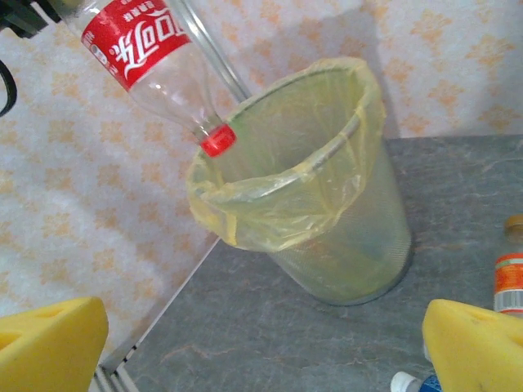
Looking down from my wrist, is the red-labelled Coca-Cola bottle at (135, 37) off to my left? yep
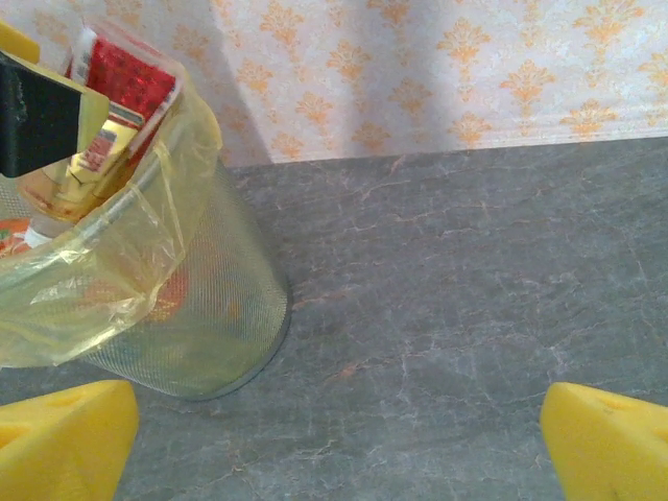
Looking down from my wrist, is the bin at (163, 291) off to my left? yep
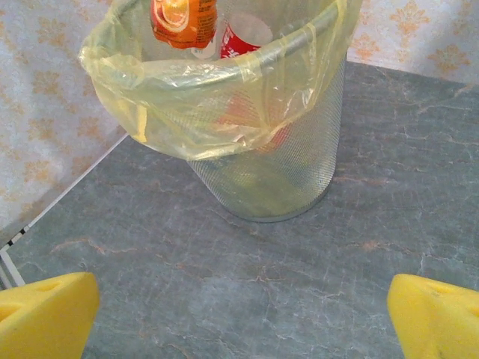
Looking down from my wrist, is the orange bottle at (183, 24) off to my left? yep
